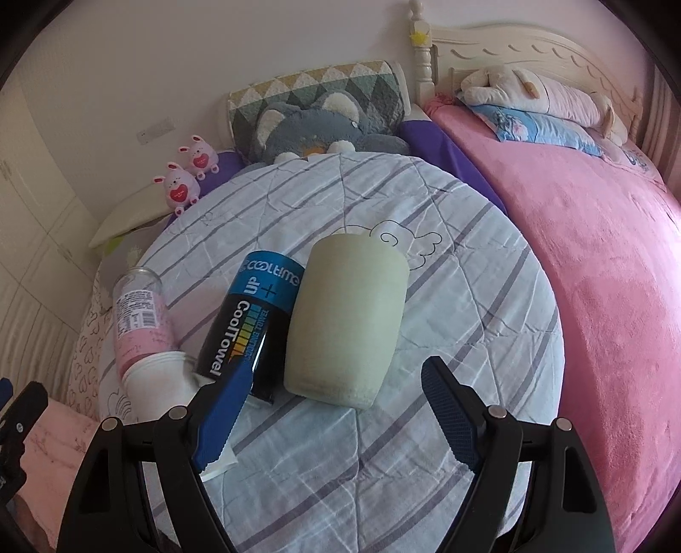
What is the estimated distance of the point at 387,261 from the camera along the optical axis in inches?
6.72

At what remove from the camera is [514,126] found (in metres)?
0.614

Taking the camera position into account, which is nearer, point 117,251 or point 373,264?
point 373,264

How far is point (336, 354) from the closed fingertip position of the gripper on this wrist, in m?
0.016

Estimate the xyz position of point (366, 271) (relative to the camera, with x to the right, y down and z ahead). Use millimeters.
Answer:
(20, -13, 165)

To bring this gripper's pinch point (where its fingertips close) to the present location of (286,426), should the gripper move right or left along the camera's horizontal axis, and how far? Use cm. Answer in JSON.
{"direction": "left", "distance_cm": 3.8}

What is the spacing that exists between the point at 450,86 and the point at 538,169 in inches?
24.01

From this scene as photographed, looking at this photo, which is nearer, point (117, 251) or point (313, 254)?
point (313, 254)

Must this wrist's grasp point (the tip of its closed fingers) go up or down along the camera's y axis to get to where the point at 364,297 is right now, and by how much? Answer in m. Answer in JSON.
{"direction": "up", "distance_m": 0.033}

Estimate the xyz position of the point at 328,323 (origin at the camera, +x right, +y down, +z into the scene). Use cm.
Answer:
(-0.4, 1.9, 15.4)

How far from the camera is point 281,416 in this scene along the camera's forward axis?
182 mm

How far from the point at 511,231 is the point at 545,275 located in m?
0.065

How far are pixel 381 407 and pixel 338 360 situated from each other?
62 millimetres

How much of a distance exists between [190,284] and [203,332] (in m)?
0.077

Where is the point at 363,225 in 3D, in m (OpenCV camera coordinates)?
(0.031, -0.073, 0.281)

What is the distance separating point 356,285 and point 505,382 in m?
0.137

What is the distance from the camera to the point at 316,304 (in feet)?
0.533

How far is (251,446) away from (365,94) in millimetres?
1037

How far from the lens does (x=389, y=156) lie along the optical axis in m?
0.360

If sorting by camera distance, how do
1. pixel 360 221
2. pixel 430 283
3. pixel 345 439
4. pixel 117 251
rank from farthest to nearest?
pixel 117 251, pixel 360 221, pixel 430 283, pixel 345 439

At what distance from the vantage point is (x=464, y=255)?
23.5 cm

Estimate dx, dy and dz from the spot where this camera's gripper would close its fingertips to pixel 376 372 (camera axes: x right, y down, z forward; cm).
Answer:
(2.3, 1.2, 2.1)

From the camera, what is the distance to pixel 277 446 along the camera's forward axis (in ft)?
0.552

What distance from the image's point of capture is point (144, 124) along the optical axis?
0.881 m

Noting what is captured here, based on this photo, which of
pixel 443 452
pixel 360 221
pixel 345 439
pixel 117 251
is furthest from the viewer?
pixel 117 251

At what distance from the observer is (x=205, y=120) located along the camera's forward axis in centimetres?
94.9

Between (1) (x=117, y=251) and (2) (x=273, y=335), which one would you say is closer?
(2) (x=273, y=335)
